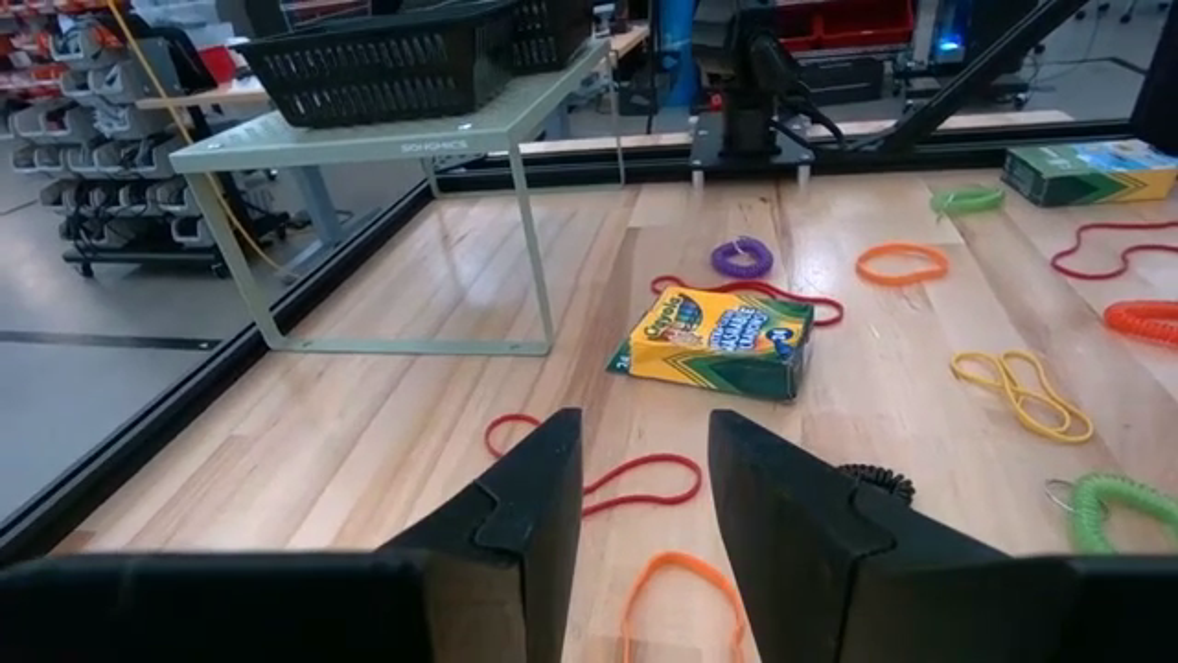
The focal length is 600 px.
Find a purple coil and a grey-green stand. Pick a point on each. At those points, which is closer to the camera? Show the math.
Purple coil: at (746, 247), depth ≈ 48.5 cm
Grey-green stand: at (264, 144), depth ≈ 36.4 cm
Comparison: 36.4 < 48.5
Closer to the camera: grey-green stand
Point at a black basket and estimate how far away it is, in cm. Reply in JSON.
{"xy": [415, 65], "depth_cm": 34.1}
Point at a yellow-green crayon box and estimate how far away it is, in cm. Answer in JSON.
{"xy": [718, 341], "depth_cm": 35.5}
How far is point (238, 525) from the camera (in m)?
0.31
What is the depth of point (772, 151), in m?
0.61
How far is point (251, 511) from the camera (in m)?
0.32
